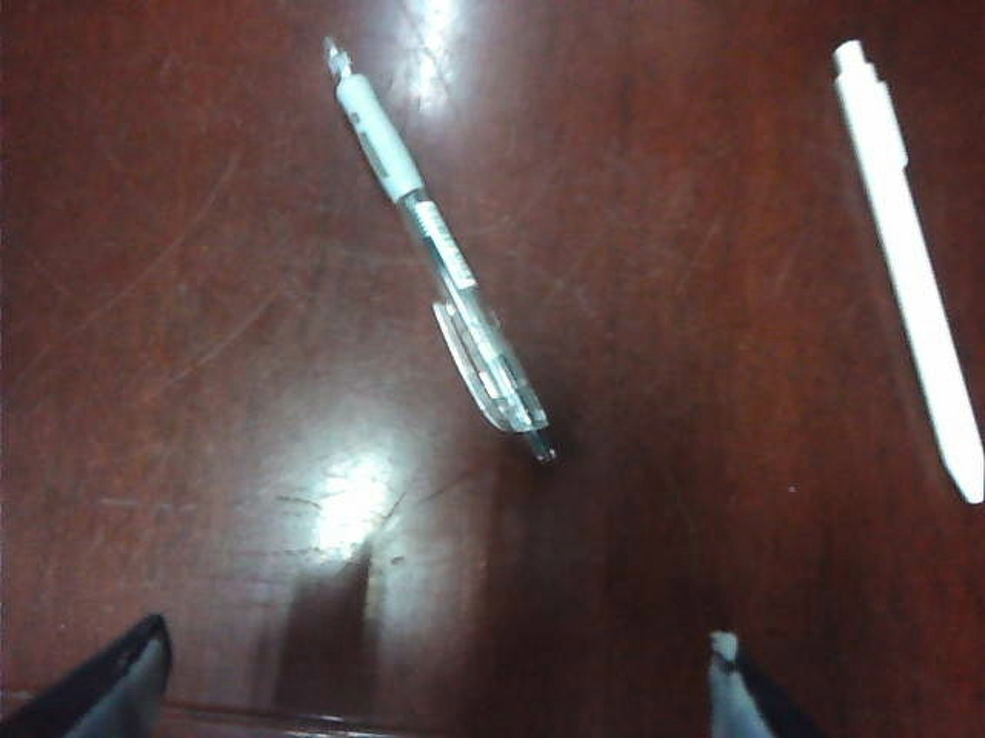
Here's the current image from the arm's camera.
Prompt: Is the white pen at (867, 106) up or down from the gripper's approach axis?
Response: up

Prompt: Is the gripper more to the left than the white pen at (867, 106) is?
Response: yes

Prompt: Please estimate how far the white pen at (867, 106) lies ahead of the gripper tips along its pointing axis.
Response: about 0.164 metres

